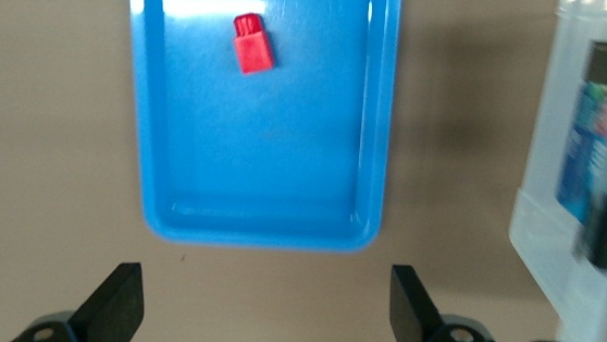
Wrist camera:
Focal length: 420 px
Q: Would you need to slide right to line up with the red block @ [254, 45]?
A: No.
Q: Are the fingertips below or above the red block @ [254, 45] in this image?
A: The fingertips appear below the red block @ [254, 45] in the image.
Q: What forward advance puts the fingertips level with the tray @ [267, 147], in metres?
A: Around 0.311 metres to go.
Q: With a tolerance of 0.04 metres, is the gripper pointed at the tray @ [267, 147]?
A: Yes.
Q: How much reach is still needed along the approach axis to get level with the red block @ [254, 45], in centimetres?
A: Approximately 26.4 centimetres.
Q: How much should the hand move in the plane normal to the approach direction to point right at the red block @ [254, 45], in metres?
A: Move the gripper 0.028 metres left and 0.123 metres up.
